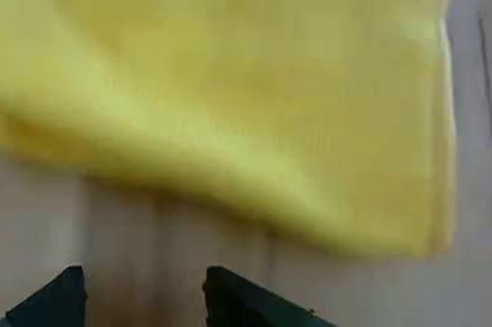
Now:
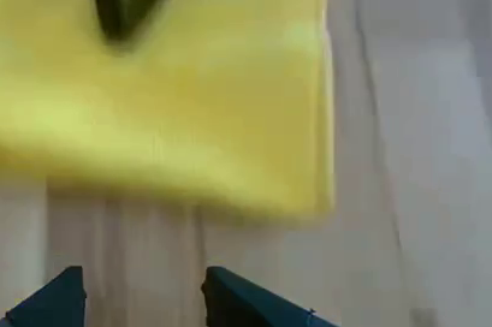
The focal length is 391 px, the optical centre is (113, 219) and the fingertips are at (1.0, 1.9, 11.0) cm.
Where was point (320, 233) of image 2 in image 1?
[429, 273]
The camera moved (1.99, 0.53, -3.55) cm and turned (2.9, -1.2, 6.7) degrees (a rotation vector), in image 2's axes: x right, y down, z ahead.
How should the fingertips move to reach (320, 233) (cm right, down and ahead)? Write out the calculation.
In image 1: (429, 273)
Lens distortion: small
Corrected for the turn = (429, 273) rotated by (-2.9, 1.2, -6.7) degrees = (450, 256)
Disparity in x = 450 - 320 = 130 px
Pixels from centre = 450 - 113 = 337 px
Depth = (focal length * move right - pixels from centre * move ahead) / disparity = (391 * 1.99 - 337 * (-3.55)) / 130 = (778.09 - (-1196.35)) / 130 = 1974.44 / 130 = 15.2 cm
Right of the camera = (x - centre x) * depth / focal length = (320 - 113) * 15.2 / 391 = 8.0 cm
Down from the camera = (y - centre y) * depth / focal length = (233 - 219) * 15.2 / 391 = 0.5 cm
Offset = (right, down, depth) - fingertips = (8.0, 0.5, 15.2) - (1.0, 1.9, 11.0) = (7.0, -1.4, 4.2) cm
If I closed now, would that point be between the fingertips? no
